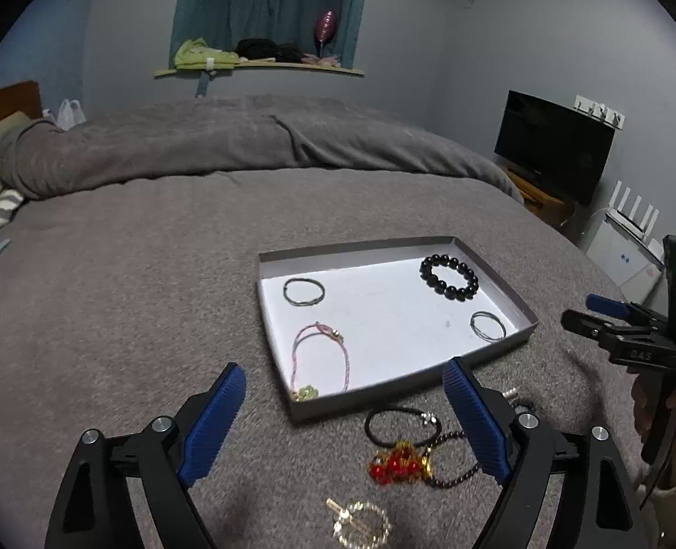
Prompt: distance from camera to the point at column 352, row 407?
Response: approximately 21.5 centimeters

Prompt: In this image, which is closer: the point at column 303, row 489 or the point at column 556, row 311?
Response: the point at column 303, row 489

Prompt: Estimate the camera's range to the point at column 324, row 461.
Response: approximately 17.6 centimeters

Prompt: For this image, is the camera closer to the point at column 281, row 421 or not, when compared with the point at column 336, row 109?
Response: yes

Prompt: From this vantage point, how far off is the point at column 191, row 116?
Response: approximately 78.9 centimeters

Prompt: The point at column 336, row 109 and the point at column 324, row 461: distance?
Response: approximately 126.9 centimeters

